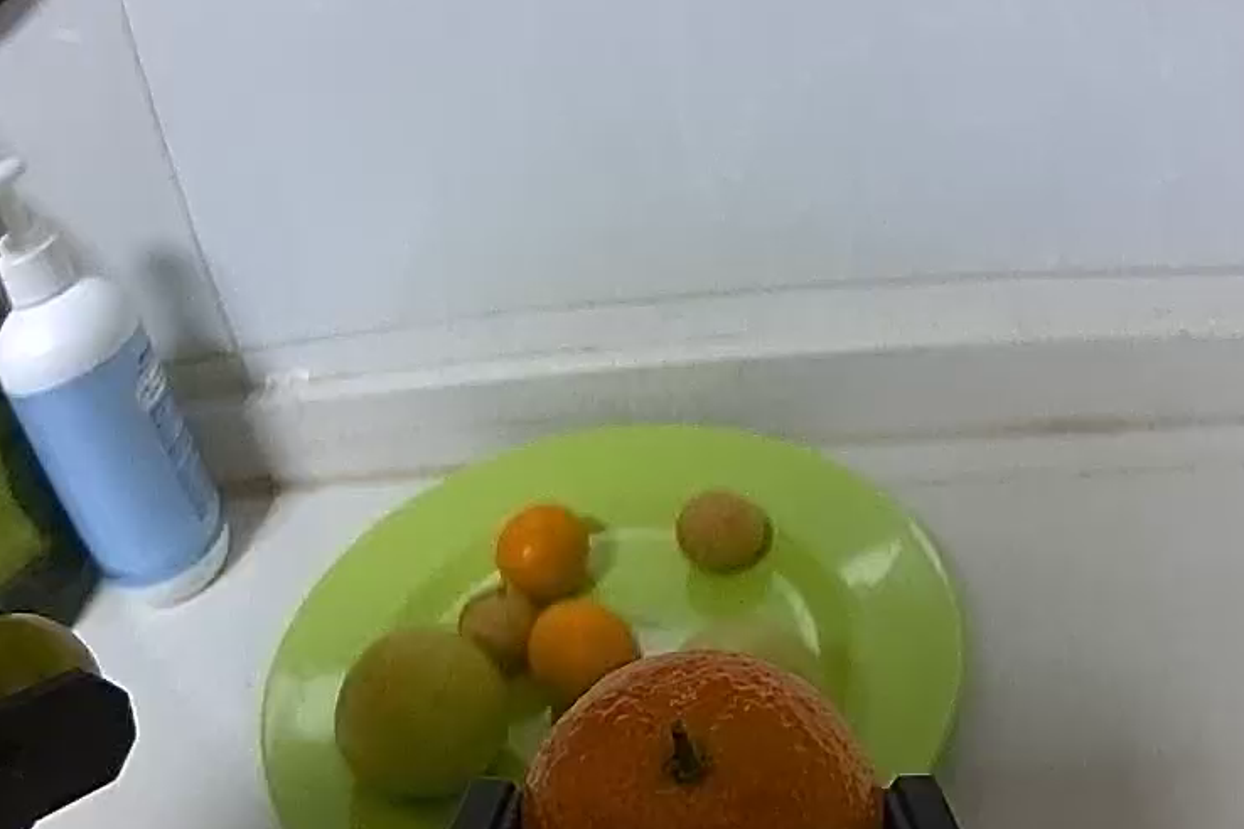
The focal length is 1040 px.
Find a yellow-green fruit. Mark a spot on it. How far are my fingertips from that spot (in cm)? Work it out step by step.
Where the fingertips would meet: pixel (708, 811), depth ≈ 12.9 cm
Yellow-green fruit: pixel (418, 722), depth ≈ 27.1 cm
Ahead = object depth − fingertip depth = 27.1 − 12.9 = 14.2 cm
Right of the fingertips ≈ -7.7 cm
Down from the fingertips ≈ 1.7 cm
Distance = √(ahead² + right² + down²) = √(14.2² + (-7.7)² + 1.7²) = 16.2 cm
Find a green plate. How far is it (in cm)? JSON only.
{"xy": [850, 570], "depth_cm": 33.5}
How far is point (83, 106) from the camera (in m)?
0.340
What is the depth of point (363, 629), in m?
0.340
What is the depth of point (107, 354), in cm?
32.3
